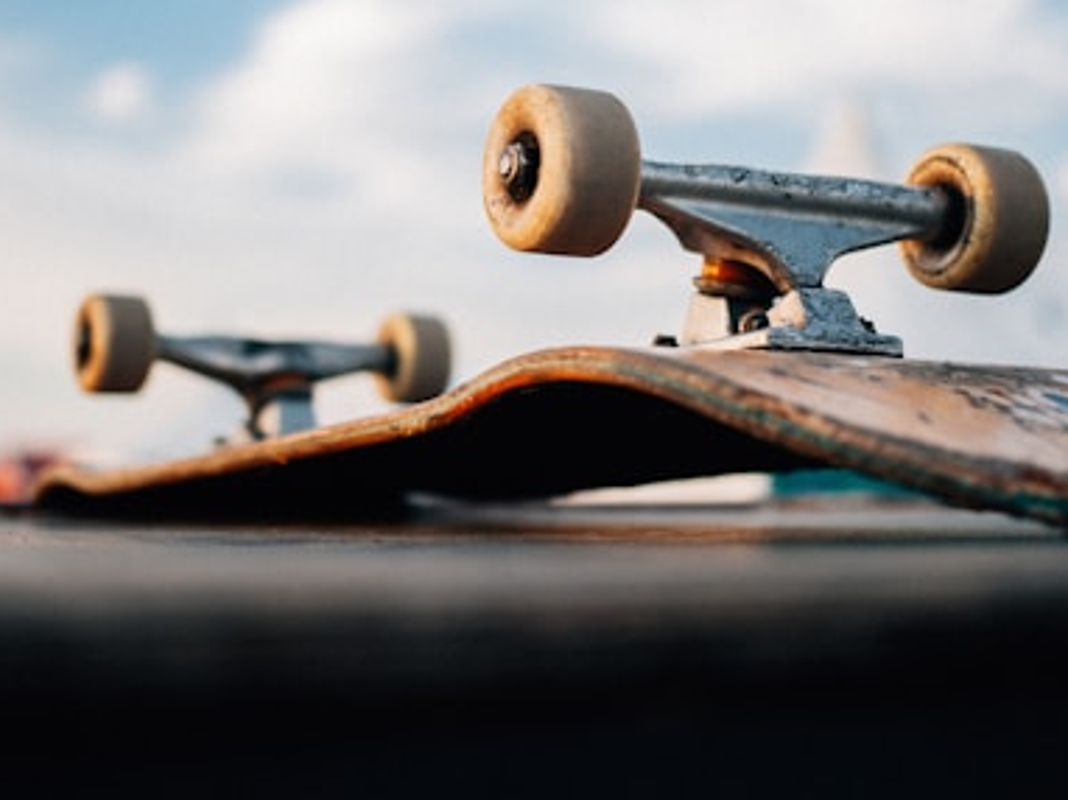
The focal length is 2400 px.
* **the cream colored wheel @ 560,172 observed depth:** 74.4 cm.
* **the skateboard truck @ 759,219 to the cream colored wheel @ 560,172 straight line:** 8.8 cm.
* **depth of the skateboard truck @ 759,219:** 80.0 cm.
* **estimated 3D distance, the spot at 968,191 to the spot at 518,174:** 16.1 cm.
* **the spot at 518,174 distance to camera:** 78.0 cm.
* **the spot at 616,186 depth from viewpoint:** 75.0 cm.
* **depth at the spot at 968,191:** 82.7 cm.
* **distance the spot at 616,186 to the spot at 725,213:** 6.0 cm.
